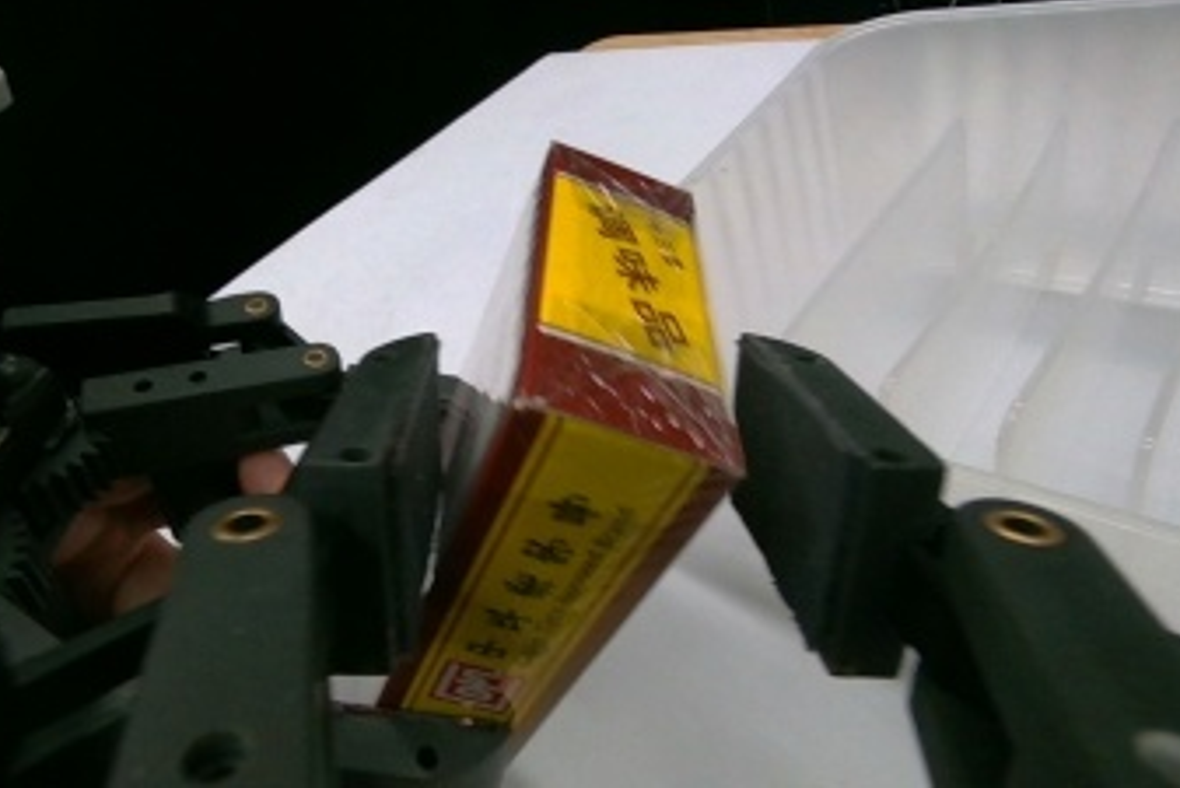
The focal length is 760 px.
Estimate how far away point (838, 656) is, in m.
0.078
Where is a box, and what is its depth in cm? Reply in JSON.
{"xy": [597, 453], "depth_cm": 7.2}
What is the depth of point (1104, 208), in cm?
22.3
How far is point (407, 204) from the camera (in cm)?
49.4
